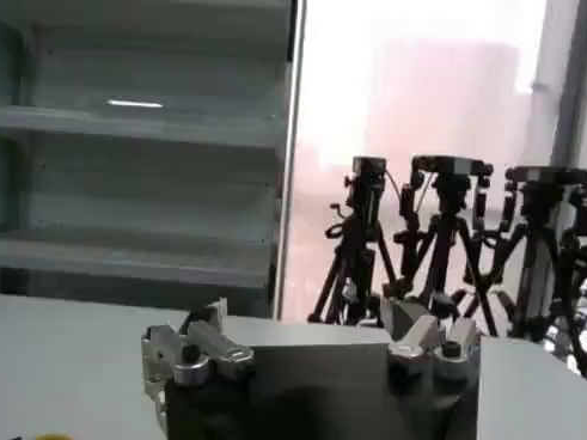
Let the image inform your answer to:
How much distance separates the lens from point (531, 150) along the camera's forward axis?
1565mm

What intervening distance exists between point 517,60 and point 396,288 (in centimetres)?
105.4

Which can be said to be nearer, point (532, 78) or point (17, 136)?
point (17, 136)

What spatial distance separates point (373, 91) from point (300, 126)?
31.6 centimetres

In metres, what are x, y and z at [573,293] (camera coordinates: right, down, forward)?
(0.808, 0.212, 1.117)

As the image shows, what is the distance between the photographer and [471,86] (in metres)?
1.521

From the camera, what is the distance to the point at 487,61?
4.960 feet

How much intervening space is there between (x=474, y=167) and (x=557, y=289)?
420mm

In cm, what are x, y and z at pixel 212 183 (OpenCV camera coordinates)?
(-28.0, -12.5, 137.6)

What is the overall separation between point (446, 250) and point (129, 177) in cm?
107.6

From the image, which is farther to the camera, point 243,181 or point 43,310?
point 243,181

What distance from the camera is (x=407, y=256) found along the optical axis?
116.6cm

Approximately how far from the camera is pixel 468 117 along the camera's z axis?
1535 mm

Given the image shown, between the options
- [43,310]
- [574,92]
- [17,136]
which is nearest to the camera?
[43,310]

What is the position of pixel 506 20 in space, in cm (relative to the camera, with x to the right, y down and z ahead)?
(81.1, -75.7, 149.7)

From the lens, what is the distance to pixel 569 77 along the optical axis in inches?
59.69

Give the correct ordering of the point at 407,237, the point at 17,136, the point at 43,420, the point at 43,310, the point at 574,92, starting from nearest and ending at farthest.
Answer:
the point at 43,420 → the point at 43,310 → the point at 407,237 → the point at 17,136 → the point at 574,92

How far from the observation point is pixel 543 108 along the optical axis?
60.67 inches

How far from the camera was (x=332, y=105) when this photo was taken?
144.8cm

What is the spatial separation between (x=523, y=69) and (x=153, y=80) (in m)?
1.381

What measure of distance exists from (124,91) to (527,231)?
1.393 metres

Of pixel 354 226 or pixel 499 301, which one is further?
pixel 499 301

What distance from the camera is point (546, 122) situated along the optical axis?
1551 millimetres
